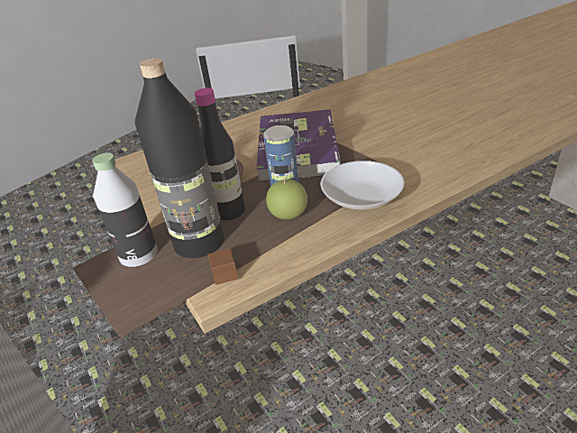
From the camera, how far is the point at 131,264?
79.4cm

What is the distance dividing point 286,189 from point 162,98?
0.850 feet

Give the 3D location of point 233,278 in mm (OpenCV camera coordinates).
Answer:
(-85, 94, 743)

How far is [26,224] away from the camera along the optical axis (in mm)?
2628

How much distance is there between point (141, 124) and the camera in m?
0.668

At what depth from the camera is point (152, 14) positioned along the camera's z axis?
3.263 m

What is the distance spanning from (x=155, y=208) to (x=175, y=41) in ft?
9.430

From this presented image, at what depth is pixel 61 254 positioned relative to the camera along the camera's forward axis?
7.819 ft

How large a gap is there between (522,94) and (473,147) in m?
0.296

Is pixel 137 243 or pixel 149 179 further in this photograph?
pixel 149 179

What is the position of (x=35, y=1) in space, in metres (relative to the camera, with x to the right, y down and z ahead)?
(-1.399, -1.190, 2.689)

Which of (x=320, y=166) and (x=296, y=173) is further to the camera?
(x=320, y=166)

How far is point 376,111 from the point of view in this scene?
1.174 m

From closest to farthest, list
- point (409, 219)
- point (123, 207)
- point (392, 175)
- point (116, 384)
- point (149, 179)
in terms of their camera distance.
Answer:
point (123, 207)
point (409, 219)
point (392, 175)
point (149, 179)
point (116, 384)

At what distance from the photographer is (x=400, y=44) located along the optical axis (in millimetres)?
3550

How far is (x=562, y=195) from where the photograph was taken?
2309 millimetres

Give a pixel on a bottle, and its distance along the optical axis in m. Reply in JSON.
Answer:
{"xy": [123, 213], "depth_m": 0.735}

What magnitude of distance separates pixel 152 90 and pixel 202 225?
0.721 feet
